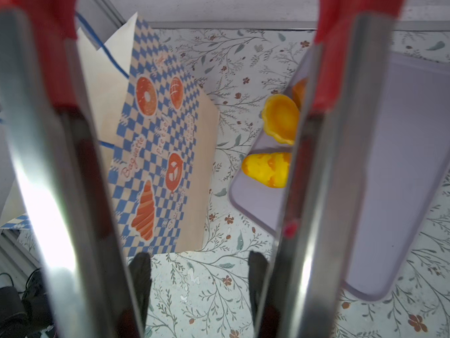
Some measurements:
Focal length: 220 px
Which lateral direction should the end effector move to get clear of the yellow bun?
Left.
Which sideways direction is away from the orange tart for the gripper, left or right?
Left.
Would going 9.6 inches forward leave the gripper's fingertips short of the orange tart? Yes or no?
Yes.
